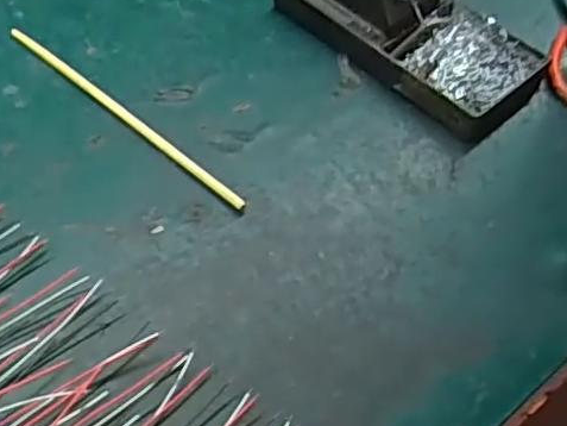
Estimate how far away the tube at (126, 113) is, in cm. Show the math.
Opposite edges: (12, 28), (244, 208)
Actual size ≈ 16.9 cm
Size in pixels = √((244 − 12)² + (208 − 28)²) = 294 px
Focal length ≈ 690 px
Depth = focal length × actual size ÷ size in pixels = 690 × 16.9 ÷ 294 = 39.7 cm
